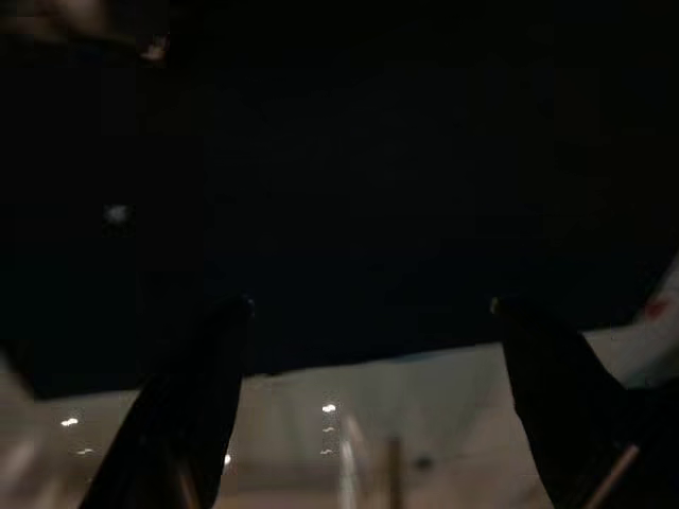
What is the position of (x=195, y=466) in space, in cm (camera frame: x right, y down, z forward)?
(-2.4, 3.6, 7.0)

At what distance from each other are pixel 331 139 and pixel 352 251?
14.6cm

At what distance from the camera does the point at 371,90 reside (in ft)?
1.055

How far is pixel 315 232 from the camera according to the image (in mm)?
424

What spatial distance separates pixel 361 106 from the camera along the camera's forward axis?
327 millimetres

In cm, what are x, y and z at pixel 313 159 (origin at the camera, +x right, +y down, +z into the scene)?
(-2.2, -7.4, 35.4)

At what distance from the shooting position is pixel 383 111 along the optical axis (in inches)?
13.38

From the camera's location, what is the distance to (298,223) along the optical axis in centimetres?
40.8

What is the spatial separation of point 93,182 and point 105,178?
0.039ft

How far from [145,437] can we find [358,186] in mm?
365

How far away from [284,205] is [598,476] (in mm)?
342

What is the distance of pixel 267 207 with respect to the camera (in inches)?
15.21

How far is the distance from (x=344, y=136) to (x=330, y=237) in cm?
12.1

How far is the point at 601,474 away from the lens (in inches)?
2.59

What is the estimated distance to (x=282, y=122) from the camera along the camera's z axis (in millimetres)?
330

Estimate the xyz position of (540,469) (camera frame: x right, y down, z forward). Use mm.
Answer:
(41, 44, 86)

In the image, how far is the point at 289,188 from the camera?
0.373m
